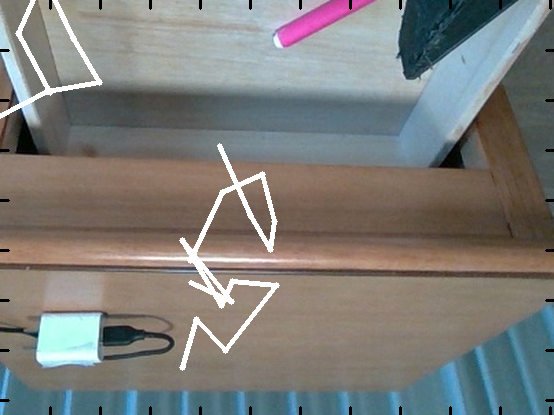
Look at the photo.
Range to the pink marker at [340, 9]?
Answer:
The distance between the lens and the pink marker at [340, 9] is 41.4 cm.
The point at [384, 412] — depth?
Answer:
The camera's distance to the point at [384, 412] comes out to 141.0 cm.
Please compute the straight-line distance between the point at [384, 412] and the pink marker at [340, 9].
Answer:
Straight-line distance, the point at [384, 412] to the pink marker at [340, 9]: 121.7 cm.
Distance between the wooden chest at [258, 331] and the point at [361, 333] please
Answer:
The wooden chest at [258, 331] and the point at [361, 333] sit about 9.2 cm from each other.
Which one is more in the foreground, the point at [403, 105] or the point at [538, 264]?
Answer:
Of the point at [538, 264] and the point at [403, 105], the one nearer the lens is the point at [538, 264].
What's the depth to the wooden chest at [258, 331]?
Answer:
Looking through the camera, the wooden chest at [258, 331] is about 47.9 cm away.
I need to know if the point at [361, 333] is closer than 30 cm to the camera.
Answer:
no
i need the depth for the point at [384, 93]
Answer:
The distance from the camera to the point at [384, 93] is 51.1 cm.
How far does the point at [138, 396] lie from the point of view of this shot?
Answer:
The range from the camera to the point at [138, 396] is 131.3 cm.
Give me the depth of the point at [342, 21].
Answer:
The camera sees the point at [342, 21] at a depth of 43.4 cm.
